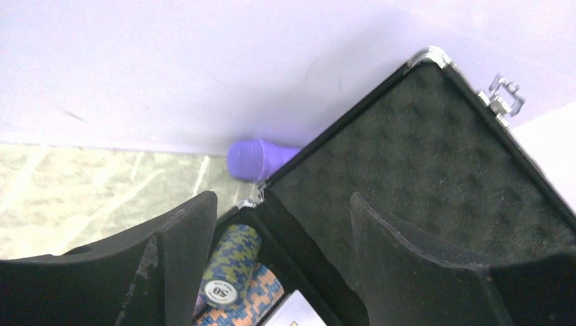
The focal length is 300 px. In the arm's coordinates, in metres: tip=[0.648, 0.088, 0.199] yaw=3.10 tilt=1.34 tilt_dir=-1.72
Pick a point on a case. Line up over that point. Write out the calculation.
Case: pixel (403, 169)
Spot straight below the gripper: (226, 243)
Offset right in the image ≈ 0.117 m
Offset up in the image ≈ 0.051 m
Image right, in the arm's axes = (cos(yaw), sin(yaw)) = (cos(3.10), sin(3.10)) = (-0.999, 0.042)
Image up, in the arm's axes = (-sin(yaw), cos(yaw)) = (-0.042, -0.999)
Move = offset right · image right + offset up · image up = 0.117 · (-0.999, 0.042) + 0.051 · (-0.042, -0.999) = (-0.119, -0.046) m
Goal = tip + move = (0.648, 0.088) + (-0.119, -0.046) = (0.529, 0.042) m
Length of the move = √((-0.119)² + (-0.046)²) = 0.128 m
Lined up before moving (within 0.02 m)? 0.128 ≥ 0.02, so no
